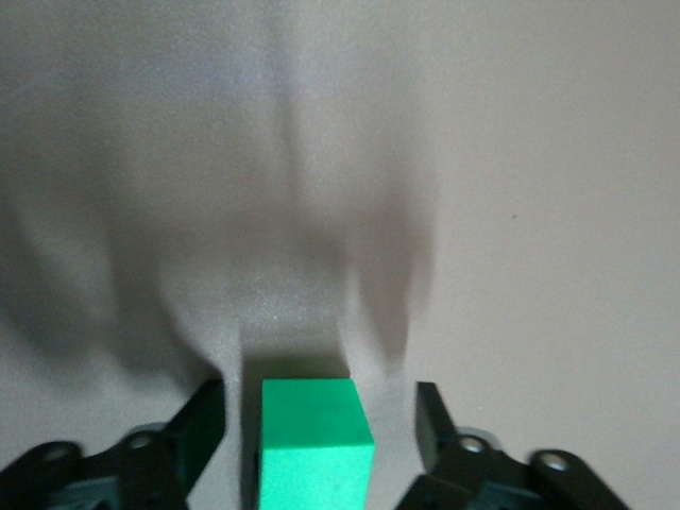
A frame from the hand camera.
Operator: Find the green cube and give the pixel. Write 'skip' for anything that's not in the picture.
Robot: (316,446)
